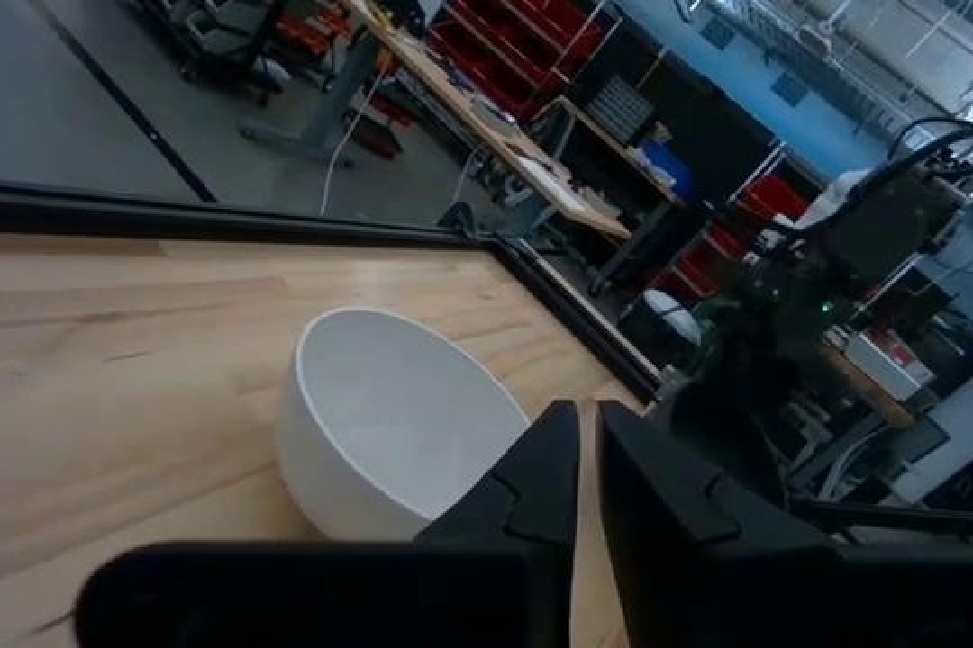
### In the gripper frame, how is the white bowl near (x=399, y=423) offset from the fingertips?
9.3 centimeters to the left, then 11.6 centimeters down, then 21.1 centimeters forward.

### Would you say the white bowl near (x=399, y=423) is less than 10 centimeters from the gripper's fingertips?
No.

